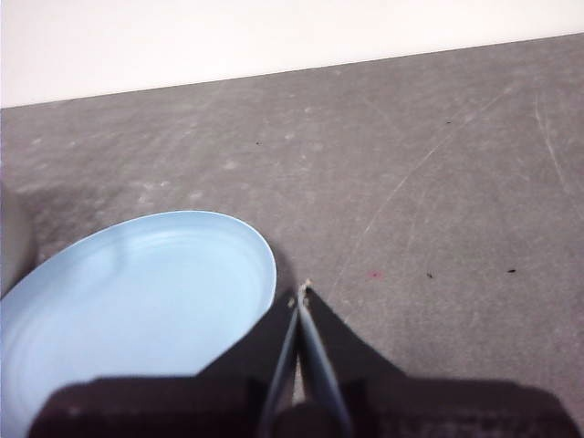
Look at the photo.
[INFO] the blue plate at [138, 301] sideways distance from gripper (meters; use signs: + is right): -0.120
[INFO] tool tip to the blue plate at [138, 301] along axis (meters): 0.151
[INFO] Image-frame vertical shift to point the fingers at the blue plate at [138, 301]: down
